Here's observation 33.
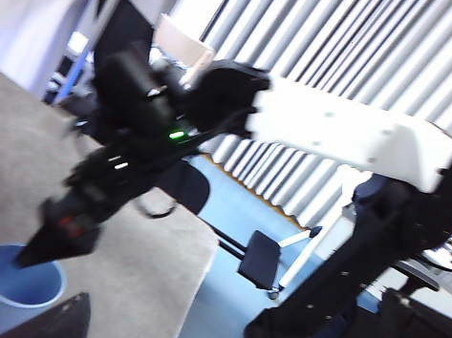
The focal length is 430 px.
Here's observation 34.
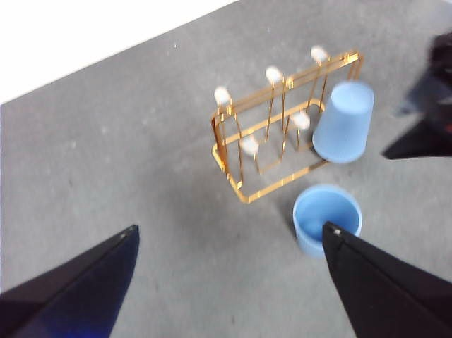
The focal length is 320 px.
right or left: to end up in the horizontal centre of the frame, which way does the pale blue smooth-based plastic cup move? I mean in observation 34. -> left
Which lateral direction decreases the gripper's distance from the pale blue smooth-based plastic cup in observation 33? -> left
